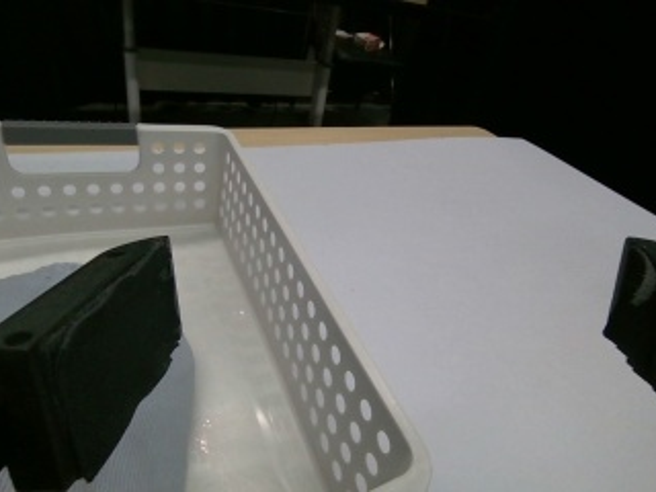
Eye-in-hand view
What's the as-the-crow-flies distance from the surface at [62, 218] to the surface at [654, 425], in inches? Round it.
17 inches.
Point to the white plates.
Can't see any white plates.
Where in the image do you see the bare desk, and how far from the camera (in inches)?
[460, 267], 16 inches
